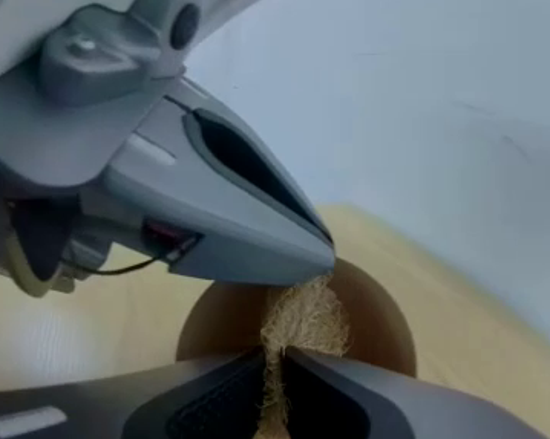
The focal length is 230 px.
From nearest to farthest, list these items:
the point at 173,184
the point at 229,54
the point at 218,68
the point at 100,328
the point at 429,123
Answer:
1. the point at 173,184
2. the point at 100,328
3. the point at 429,123
4. the point at 229,54
5. the point at 218,68

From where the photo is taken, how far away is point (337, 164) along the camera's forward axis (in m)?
0.499

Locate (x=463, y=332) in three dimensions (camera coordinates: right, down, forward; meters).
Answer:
(0.197, 0.114, 0.183)

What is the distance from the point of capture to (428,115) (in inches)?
12.53

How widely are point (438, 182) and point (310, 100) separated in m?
0.381

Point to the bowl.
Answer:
(379,318)

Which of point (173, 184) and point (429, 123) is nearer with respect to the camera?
point (173, 184)

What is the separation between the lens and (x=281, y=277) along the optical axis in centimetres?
8.0

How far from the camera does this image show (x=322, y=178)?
54.5 cm

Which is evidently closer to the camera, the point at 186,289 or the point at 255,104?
the point at 186,289

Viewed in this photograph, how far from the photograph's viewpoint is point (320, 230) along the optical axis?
9.3cm

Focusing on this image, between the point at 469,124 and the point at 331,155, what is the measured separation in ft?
0.954

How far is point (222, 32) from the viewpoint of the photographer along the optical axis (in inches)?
39.79

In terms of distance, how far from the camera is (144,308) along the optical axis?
0.568 feet

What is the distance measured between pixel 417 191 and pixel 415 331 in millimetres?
243

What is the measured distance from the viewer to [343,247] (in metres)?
0.312

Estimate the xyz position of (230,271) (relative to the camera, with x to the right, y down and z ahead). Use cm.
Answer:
(-1.4, 1.6, 6.9)

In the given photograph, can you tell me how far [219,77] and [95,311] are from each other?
1.252 metres
